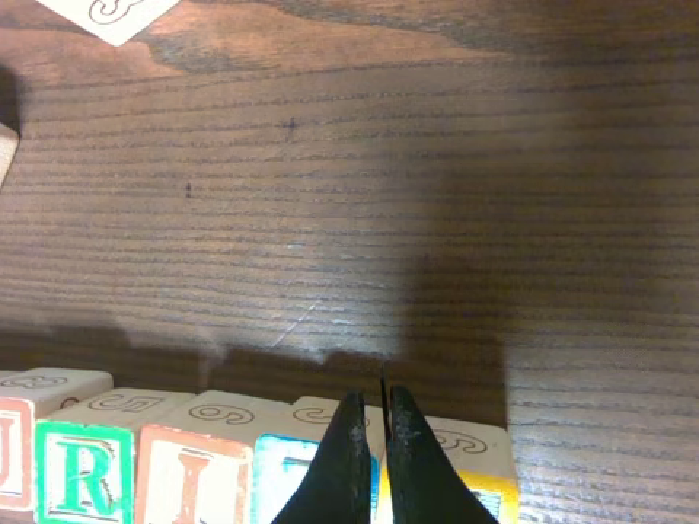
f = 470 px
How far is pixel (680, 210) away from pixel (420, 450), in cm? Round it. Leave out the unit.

10

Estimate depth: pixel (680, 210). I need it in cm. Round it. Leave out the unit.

11

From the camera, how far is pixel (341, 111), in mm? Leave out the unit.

135

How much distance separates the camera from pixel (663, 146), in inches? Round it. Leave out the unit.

5

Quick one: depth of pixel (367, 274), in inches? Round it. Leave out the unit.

5

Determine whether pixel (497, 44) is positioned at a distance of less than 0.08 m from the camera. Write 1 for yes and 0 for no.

0

